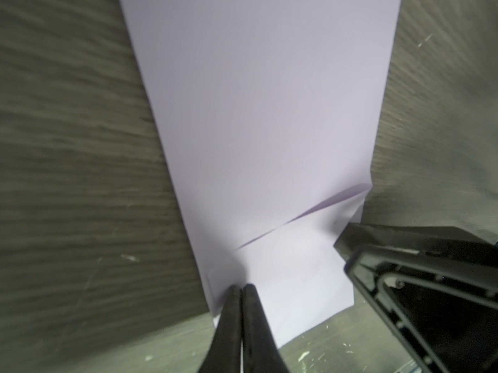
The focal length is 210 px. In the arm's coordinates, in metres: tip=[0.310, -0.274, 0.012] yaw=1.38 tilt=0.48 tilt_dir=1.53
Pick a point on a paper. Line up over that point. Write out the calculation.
Paper: at (264, 75)
Where the gripper would land: (234, 294)
Offset right in the image ≈ 0.010 m
Offset up in the image ≈ 0.085 m
Image right, in the arm's axes = (cos(yaw), sin(yaw)) = (cos(1.38), sin(1.38)) = (0.190, 0.982)
Image up, in the arm's axes = (-sin(yaw), cos(yaw)) = (-0.982, 0.190)
Move = offset right × image right + offset up × image up = 0.010 × (0.190, 0.982) + 0.085 × (-0.982, 0.190) = (-0.082, 0.026) m
New position = tip + move = (0.310, -0.274) + (-0.082, 0.026) = (0.228, -0.248) m
Distance to move = √((-0.082)² + 0.026²) = 0.086 m
Lined up before the move (within 0.02 m)? 0.086 ≥ 0.02, so no
